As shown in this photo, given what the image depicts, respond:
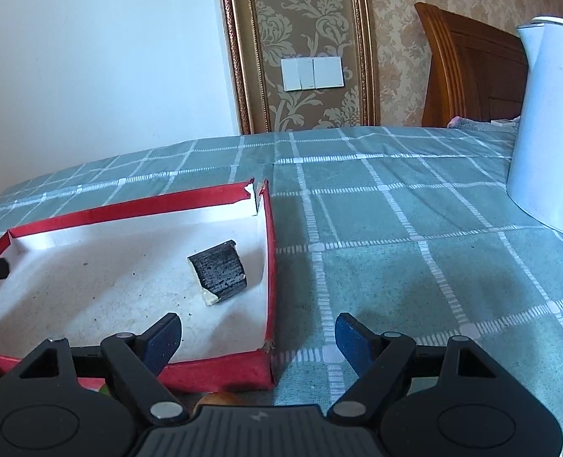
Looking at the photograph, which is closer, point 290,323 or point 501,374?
point 501,374

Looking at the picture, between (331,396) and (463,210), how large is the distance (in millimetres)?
246

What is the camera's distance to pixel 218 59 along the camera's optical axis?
75.6 centimetres

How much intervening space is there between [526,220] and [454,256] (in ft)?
0.45

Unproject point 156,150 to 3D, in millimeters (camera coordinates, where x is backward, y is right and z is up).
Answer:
(-563, -242, 157)

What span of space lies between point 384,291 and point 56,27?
975 mm

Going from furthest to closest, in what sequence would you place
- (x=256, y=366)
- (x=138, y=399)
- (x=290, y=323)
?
(x=290, y=323) → (x=256, y=366) → (x=138, y=399)

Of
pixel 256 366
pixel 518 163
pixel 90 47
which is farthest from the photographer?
pixel 90 47

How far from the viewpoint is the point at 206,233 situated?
0.920 feet

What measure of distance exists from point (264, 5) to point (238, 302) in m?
0.76

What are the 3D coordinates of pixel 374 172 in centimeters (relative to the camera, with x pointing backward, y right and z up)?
(-37.7, 11.7, 7.0)

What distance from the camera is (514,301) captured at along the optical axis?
0.586 feet

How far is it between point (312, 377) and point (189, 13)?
87.9 cm

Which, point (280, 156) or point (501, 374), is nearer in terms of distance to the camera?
point (501, 374)

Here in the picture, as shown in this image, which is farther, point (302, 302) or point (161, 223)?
point (161, 223)

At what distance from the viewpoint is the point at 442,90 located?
824 millimetres

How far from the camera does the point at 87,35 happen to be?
1.967 ft

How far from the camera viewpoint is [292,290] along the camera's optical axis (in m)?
0.21

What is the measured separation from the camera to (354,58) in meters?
0.78

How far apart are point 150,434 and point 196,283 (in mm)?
186

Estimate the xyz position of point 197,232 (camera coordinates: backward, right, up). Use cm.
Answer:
(-28.3, -7.8, -0.3)

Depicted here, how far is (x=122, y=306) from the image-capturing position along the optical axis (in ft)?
0.68

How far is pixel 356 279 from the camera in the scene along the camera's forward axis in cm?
21.9
